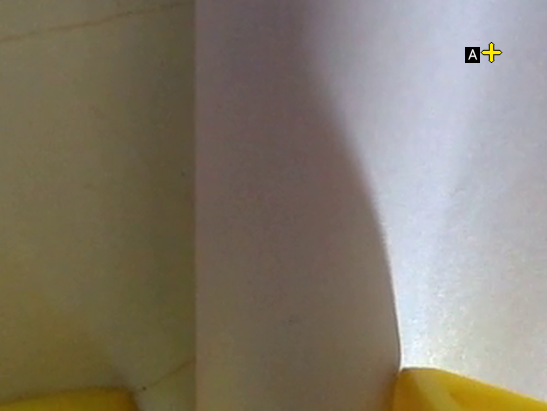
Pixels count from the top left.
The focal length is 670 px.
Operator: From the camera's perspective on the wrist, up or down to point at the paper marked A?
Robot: Up.
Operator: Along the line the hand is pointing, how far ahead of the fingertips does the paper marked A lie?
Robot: About 0.7 centimeters.
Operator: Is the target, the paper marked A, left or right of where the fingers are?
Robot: Right.
